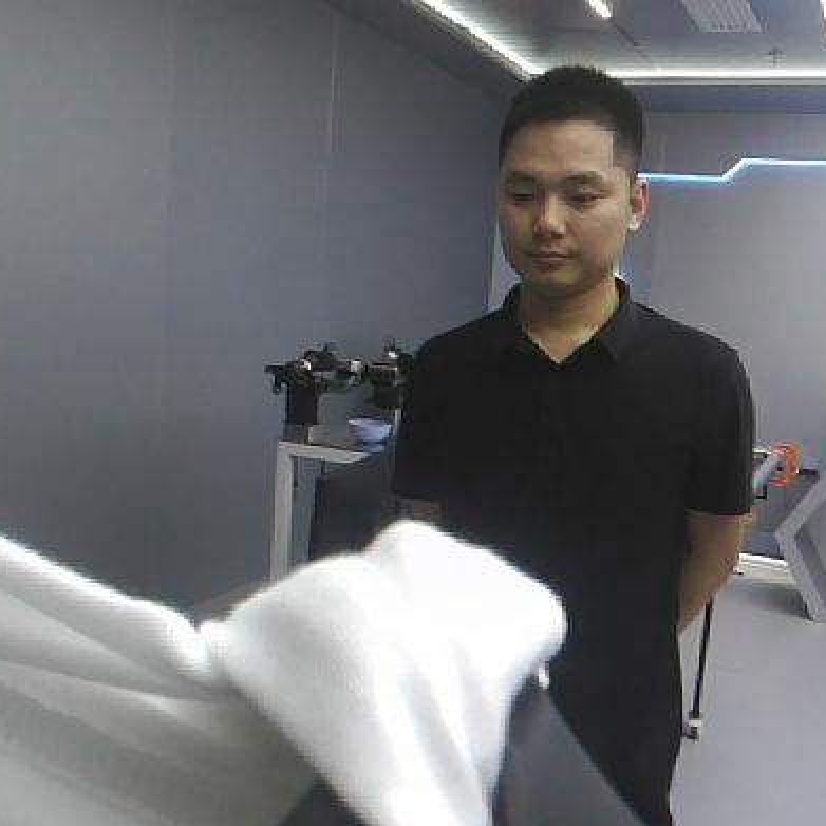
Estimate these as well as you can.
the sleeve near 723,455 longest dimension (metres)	0.19
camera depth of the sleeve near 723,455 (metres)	1.26
